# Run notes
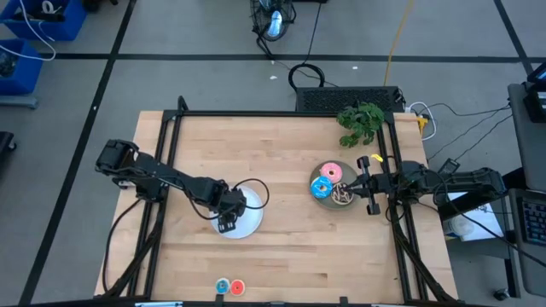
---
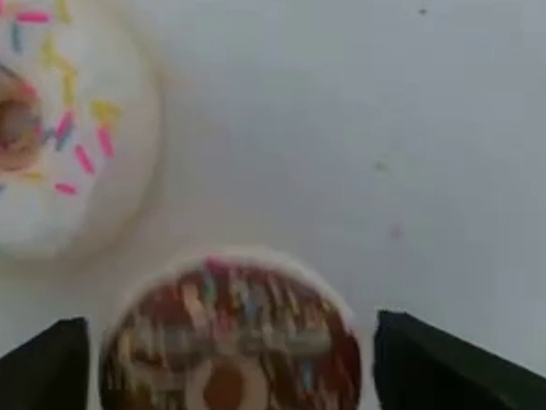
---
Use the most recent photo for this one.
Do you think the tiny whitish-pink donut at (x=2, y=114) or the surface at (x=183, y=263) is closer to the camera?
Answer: tiny whitish-pink donut at (x=2, y=114)
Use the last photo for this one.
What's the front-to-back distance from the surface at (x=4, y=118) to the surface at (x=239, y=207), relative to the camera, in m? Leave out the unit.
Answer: 0.021
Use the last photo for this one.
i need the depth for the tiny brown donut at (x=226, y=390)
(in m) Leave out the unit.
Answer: 0.091
